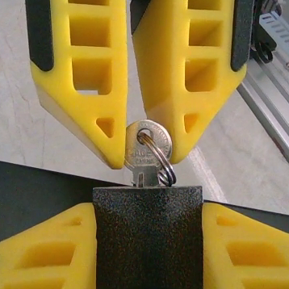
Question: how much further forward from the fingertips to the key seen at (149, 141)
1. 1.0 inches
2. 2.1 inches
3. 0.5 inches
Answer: 3

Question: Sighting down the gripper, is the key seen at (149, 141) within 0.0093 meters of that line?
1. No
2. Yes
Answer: 1

